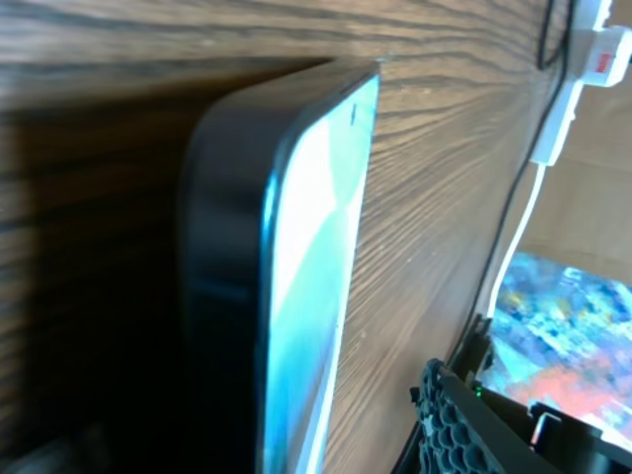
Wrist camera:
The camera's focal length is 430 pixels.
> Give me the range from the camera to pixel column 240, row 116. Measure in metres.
0.049
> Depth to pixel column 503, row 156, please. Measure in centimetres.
32.7
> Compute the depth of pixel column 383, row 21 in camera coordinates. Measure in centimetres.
10.2
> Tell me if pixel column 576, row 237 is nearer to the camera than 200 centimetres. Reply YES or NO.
YES.
